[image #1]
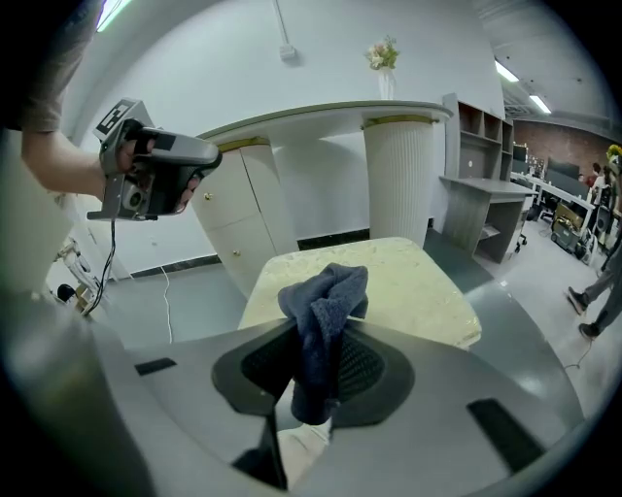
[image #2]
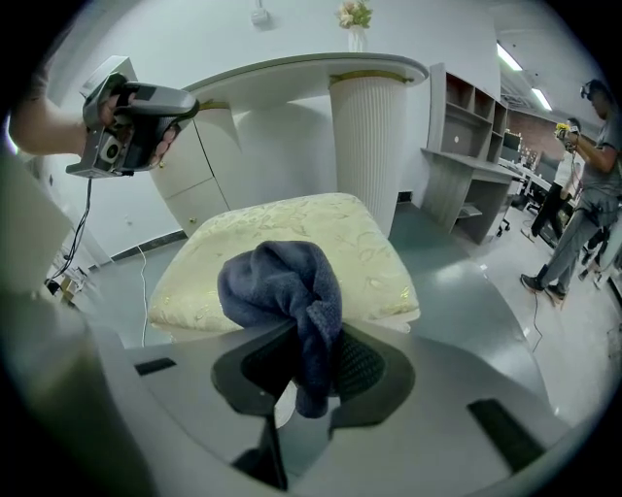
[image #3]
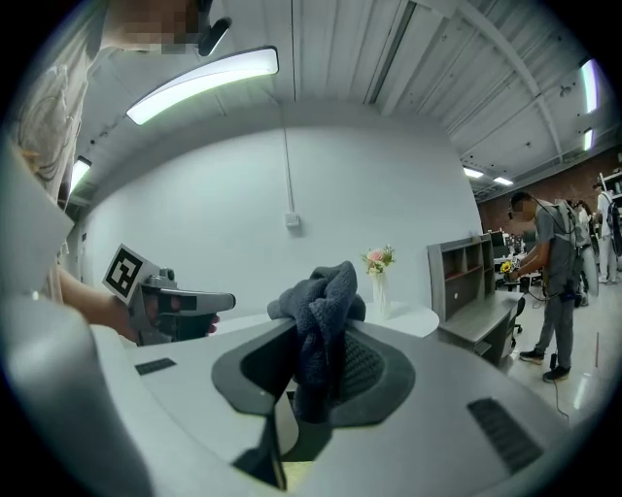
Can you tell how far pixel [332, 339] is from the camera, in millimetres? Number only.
84
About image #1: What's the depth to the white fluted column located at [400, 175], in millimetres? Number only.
463
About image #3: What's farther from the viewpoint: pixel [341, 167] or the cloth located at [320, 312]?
pixel [341, 167]
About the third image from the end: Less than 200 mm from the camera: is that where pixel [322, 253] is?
No.
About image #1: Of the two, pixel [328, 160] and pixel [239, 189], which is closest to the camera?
pixel [239, 189]
